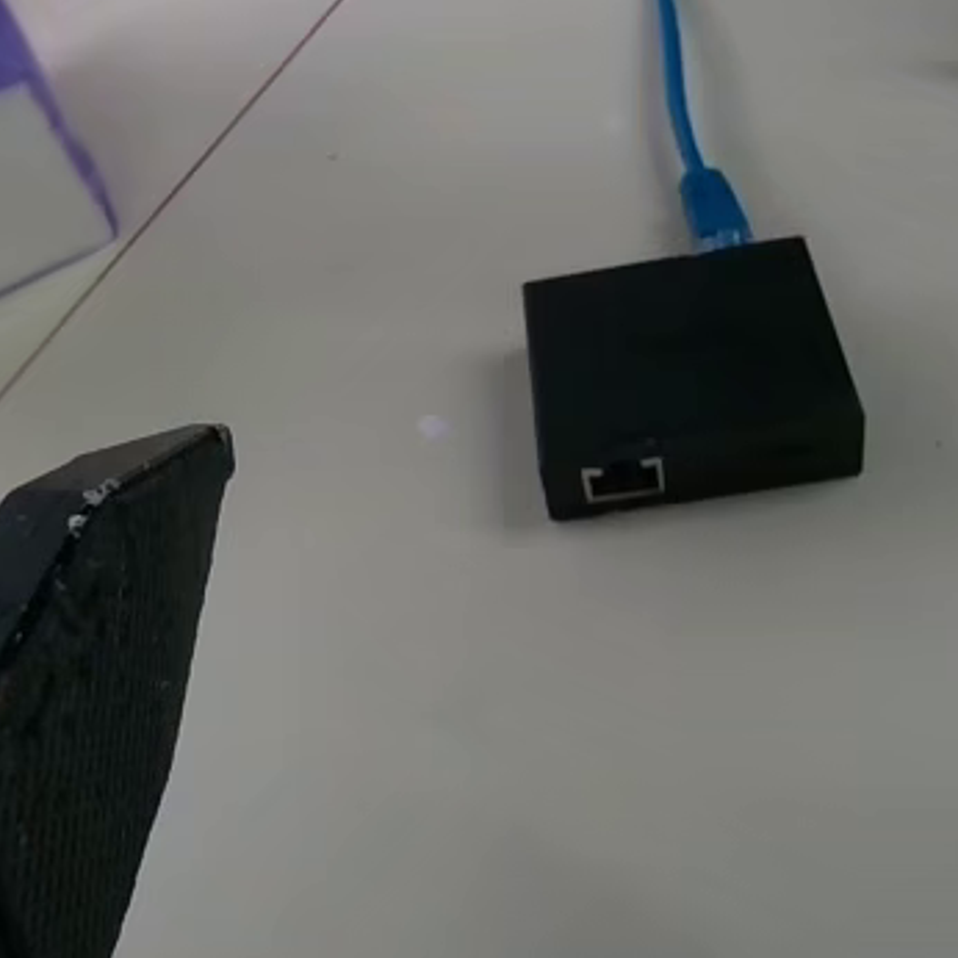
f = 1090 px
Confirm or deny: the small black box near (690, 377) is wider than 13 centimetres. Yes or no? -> no
